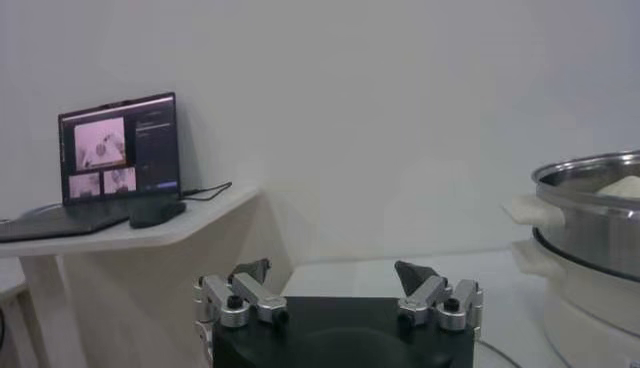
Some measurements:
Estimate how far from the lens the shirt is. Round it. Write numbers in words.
Shirt not visible
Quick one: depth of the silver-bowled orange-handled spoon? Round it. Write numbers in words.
No silver-bowled orange-handled spoon visible
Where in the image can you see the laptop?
(118, 150)
